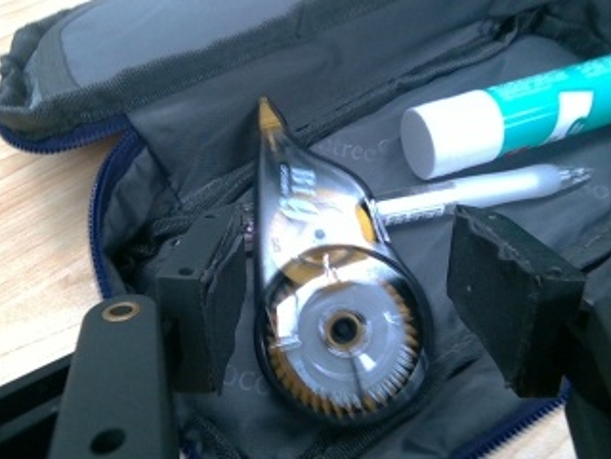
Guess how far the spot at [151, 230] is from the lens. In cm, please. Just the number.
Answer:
13.7
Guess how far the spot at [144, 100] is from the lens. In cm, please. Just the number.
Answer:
12.4
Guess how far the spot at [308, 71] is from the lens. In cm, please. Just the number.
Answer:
14.5
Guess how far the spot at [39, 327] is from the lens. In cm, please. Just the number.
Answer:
13.8
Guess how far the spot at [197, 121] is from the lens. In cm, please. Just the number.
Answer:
13.4
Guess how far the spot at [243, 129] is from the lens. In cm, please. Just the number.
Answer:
14.5
